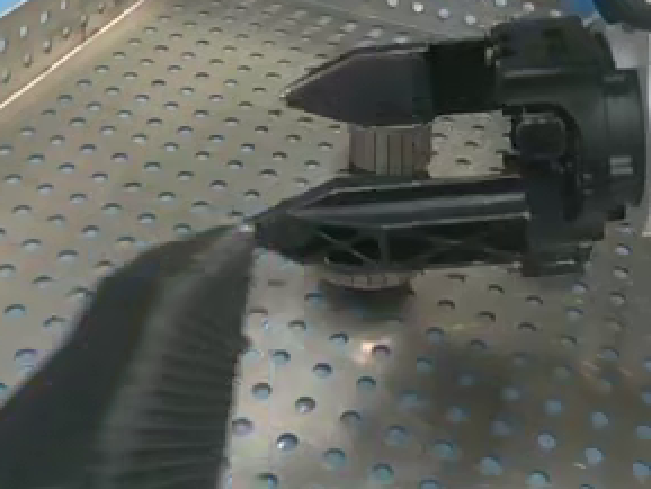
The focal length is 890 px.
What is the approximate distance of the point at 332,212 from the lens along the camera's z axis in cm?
23.4

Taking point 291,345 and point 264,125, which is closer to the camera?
point 291,345

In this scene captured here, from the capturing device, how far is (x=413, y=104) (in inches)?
11.52

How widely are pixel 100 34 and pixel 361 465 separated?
0.895 feet

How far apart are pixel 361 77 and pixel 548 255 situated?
9.2cm

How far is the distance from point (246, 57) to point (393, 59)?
16.2 cm

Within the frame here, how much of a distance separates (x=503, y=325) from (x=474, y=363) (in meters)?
0.021

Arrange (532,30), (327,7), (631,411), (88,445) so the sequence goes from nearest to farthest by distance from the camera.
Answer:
(88,445) → (532,30) → (631,411) → (327,7)

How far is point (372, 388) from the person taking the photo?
0.280 m

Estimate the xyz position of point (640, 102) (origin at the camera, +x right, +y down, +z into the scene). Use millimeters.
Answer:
(82, -37, 222)

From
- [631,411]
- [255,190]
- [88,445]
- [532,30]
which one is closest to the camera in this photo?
[88,445]

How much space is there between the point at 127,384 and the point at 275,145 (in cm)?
30.9

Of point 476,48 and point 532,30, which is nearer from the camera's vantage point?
point 532,30

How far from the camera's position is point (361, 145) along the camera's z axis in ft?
1.147

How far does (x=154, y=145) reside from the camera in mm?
371

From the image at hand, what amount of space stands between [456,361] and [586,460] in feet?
0.169

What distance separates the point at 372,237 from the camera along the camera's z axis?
0.236 m

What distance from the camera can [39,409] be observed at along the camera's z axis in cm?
7.1

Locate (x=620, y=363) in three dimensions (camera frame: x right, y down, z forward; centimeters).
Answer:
(9.8, 4.0, 29.0)

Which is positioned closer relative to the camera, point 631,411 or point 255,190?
point 631,411

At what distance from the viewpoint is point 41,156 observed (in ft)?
1.189

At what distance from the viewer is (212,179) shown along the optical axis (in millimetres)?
357

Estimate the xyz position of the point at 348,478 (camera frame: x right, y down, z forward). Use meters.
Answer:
(0.007, 0.065, 0.255)
